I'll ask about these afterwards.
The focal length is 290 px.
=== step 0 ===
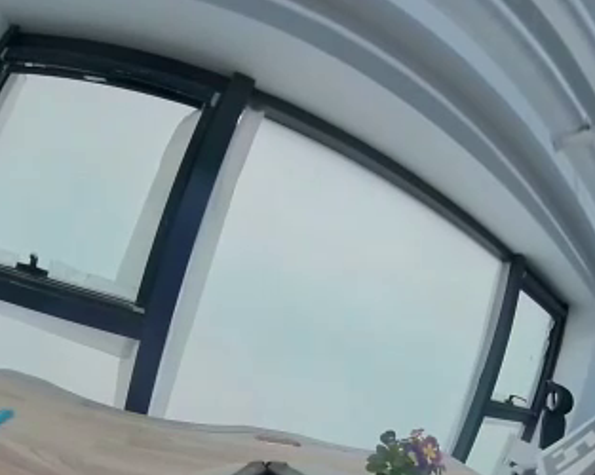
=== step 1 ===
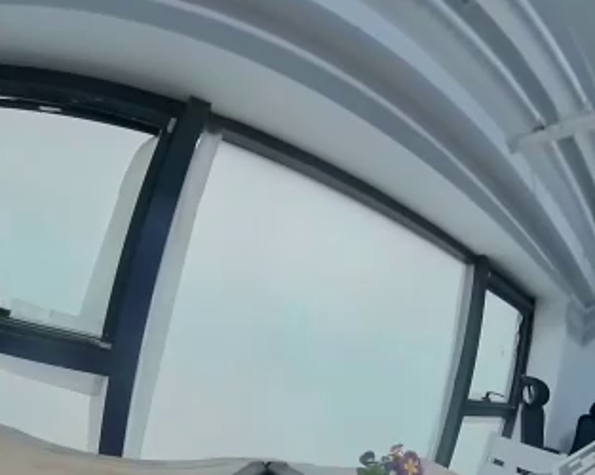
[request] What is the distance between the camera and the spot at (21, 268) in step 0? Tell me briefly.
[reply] Depth: 0.68 m.
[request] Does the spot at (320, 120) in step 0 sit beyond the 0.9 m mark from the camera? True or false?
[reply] true
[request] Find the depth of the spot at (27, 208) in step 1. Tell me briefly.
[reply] 0.71 m, roughly.
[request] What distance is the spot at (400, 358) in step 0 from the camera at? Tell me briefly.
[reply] Its depth is about 1.17 m.
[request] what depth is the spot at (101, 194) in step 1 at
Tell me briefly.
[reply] About 0.82 m.
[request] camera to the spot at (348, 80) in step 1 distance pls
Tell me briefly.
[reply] I'd estimate 0.97 m.
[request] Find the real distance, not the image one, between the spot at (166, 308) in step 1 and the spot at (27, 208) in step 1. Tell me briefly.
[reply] That's roughly 0.57 m.
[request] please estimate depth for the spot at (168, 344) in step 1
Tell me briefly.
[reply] About 0.81 m from the camera.
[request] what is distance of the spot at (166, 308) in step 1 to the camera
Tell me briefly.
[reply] It's about 0.84 m away.
